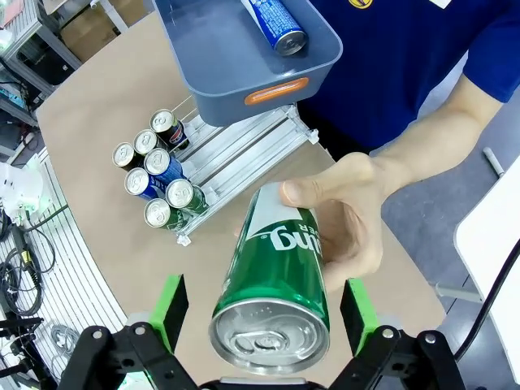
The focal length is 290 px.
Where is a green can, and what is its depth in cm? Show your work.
Pixel: (187, 197)
Edges: (183, 209), (192, 184)
Apparent size = √((192 − 183)² + (209 − 184)²) = 27 px
Actual size ≈ 4.7 cm
Depth = focal length × actual size ÷ apparent size = 290 × 4.7 ÷ 27 = 50.5 cm
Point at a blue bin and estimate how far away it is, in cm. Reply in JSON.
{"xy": [237, 79], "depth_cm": 39.4}
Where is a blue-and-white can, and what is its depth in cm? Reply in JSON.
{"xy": [161, 166], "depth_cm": 51.1}
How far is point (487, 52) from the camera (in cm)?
28.0
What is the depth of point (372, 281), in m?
0.576
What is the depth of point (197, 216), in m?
0.603
